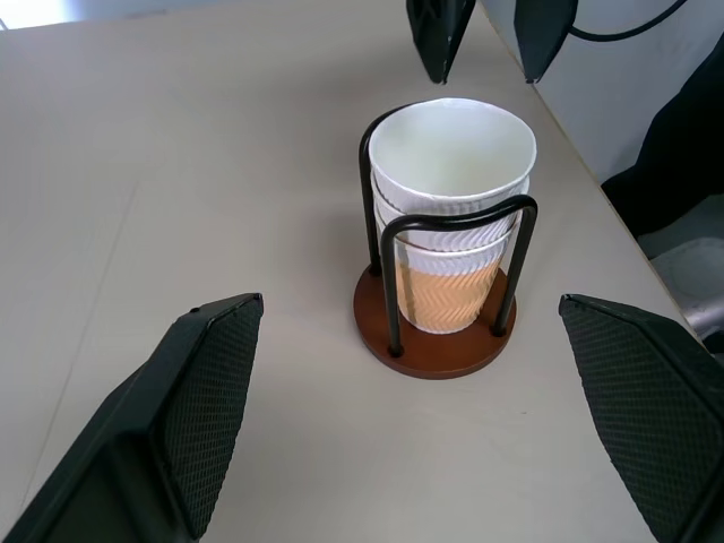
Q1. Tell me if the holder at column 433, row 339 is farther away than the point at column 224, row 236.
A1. no

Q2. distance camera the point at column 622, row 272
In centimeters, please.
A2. 30.5

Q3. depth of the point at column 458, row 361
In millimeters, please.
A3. 263

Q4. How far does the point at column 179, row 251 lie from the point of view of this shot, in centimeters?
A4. 34.4

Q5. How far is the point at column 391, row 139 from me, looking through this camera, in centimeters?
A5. 21.6

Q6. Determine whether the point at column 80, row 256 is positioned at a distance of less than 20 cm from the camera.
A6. no

